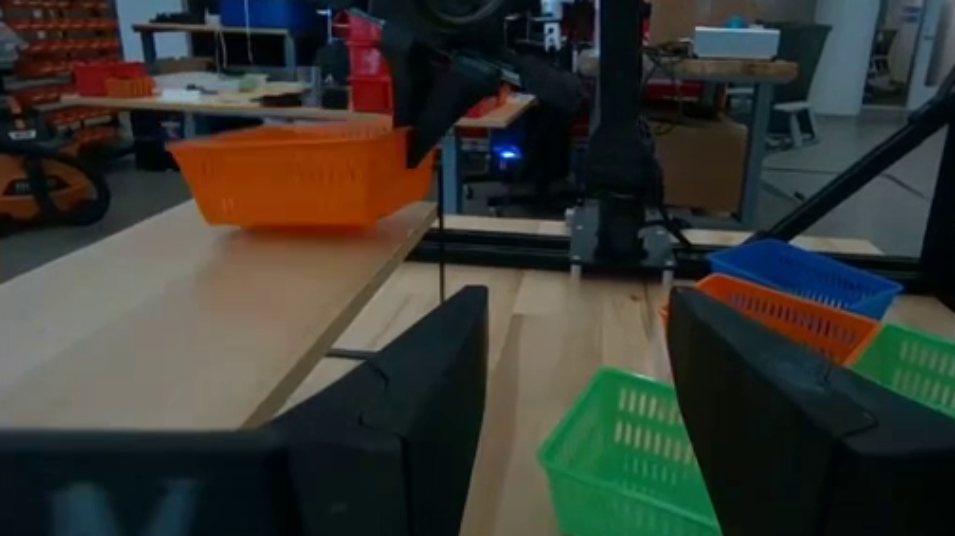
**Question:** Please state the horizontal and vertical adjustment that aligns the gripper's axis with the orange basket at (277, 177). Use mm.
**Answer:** Left: 172 mm, then down: 55 mm.

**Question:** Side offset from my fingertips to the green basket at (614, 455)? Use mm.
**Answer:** Right: 47 mm.

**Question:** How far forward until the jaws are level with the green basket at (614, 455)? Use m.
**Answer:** Around 0.252 m.

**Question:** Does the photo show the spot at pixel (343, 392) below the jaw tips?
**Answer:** Yes.

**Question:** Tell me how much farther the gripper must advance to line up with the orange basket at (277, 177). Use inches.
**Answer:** Around 10.8 in.

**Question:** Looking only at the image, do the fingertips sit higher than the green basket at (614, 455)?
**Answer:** Yes.

